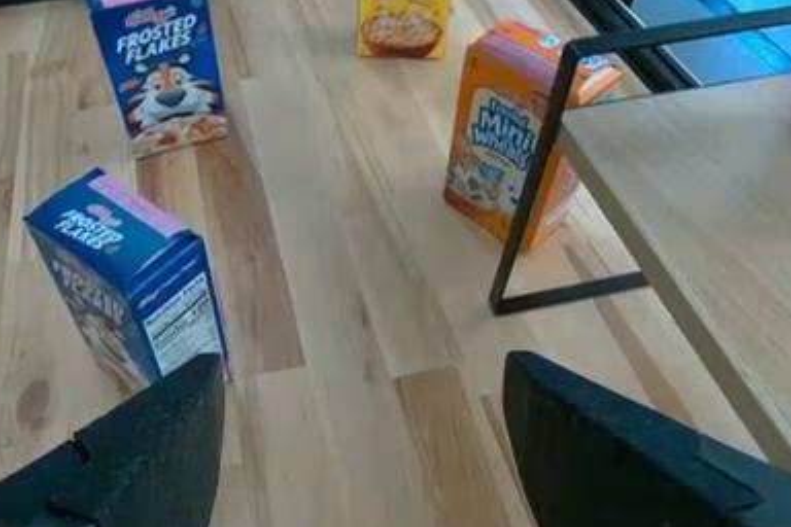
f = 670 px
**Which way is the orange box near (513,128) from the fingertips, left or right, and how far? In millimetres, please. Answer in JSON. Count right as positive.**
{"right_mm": 104}

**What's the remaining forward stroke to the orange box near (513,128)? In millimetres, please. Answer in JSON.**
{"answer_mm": 286}

